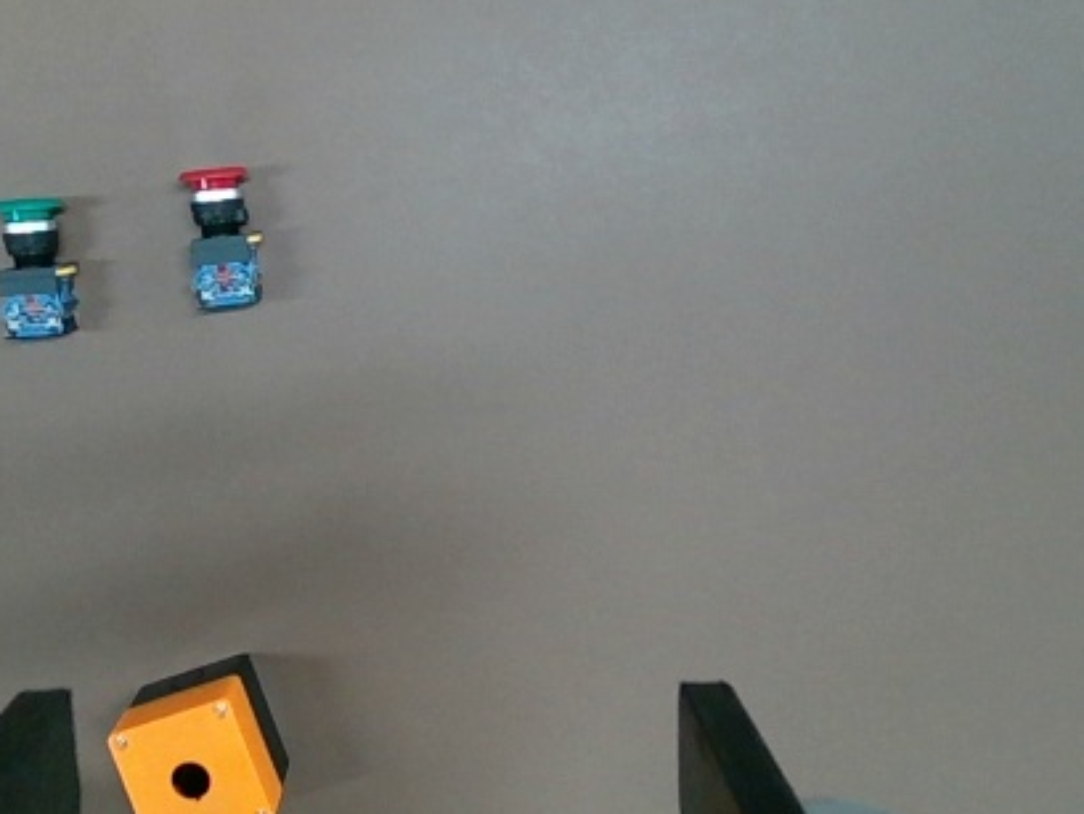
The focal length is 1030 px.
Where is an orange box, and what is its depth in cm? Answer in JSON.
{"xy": [194, 743], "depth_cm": 56.1}
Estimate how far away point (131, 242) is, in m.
0.60
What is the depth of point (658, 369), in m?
0.61
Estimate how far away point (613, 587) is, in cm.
62.0
